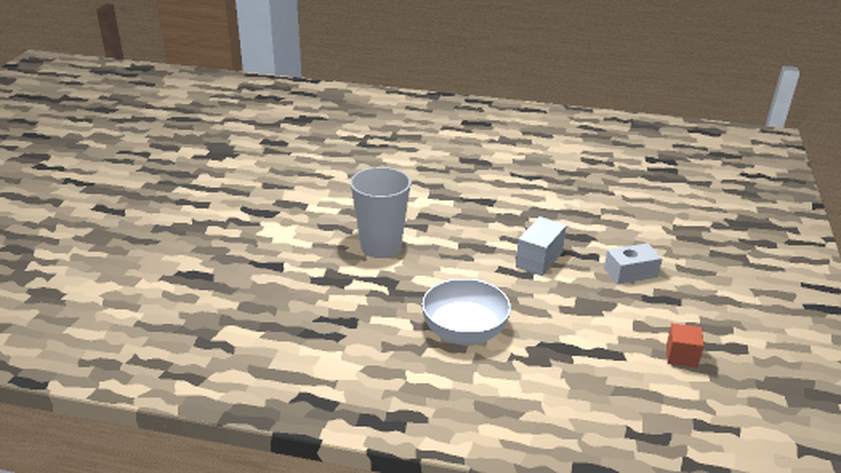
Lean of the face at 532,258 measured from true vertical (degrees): 0
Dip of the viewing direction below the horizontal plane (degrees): 33
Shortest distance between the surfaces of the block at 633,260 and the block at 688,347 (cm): 13
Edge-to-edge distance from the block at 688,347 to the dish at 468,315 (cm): 20
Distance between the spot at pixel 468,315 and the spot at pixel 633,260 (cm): 25
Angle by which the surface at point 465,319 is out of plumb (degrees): 90
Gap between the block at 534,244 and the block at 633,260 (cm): 7
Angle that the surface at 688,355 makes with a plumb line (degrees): 0
